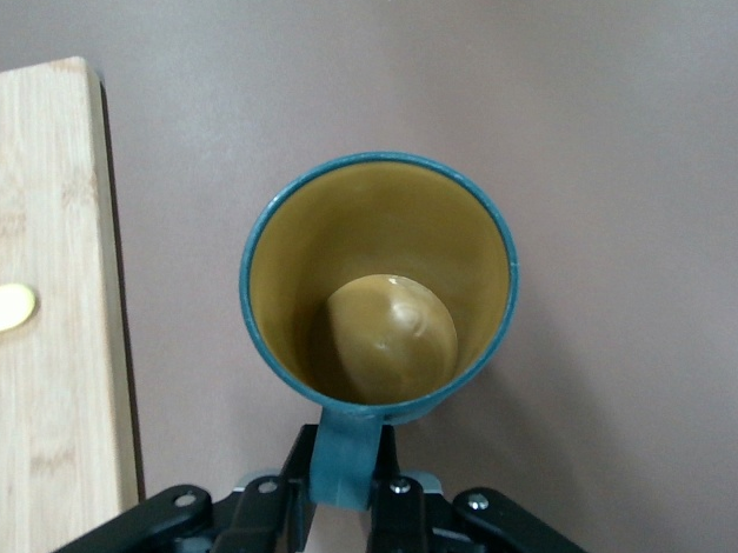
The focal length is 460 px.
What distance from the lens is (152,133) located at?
28.5 centimetres

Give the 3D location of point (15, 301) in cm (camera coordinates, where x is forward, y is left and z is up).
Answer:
(22.5, 17.4, -1.3)

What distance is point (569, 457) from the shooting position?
20.5 cm

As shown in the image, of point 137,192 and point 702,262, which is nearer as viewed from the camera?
point 702,262

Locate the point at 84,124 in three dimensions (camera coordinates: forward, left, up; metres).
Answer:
(0.271, 0.169, 0.091)

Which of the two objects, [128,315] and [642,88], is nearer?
[128,315]

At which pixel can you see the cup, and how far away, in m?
(380, 285), 0.218 m

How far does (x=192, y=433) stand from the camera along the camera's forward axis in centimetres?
21.4

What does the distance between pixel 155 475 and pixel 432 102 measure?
25.5 centimetres

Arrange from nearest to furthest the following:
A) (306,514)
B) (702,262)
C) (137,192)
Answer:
(306,514) → (702,262) → (137,192)

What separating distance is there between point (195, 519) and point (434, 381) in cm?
12.5

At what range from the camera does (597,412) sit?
0.694 feet

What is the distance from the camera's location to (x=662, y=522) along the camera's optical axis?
0.633 feet

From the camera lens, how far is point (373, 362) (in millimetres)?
215

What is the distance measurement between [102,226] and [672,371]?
0.301 meters

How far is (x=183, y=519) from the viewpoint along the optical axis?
0.338ft

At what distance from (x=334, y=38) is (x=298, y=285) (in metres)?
0.212

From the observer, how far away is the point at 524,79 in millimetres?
291
